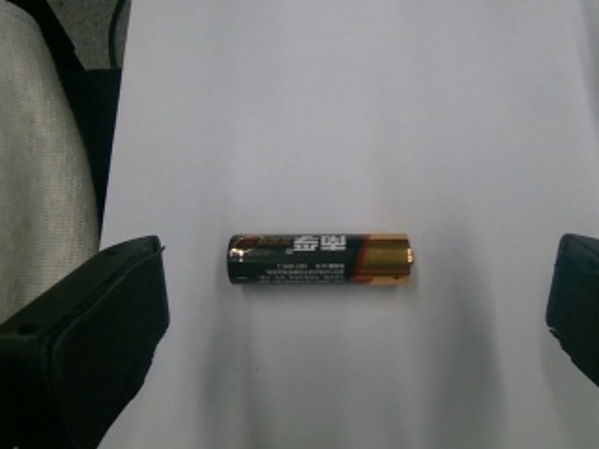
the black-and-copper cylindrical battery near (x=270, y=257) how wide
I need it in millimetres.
Around 13 millimetres across.
